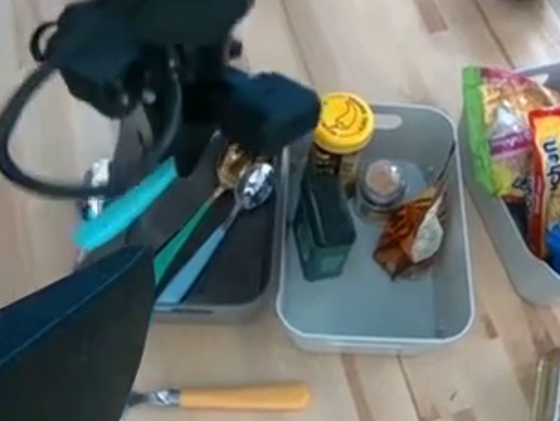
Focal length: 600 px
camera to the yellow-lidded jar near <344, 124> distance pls 44.4 centimetres
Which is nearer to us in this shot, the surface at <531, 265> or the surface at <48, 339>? the surface at <48, 339>
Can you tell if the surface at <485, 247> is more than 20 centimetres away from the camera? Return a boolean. true
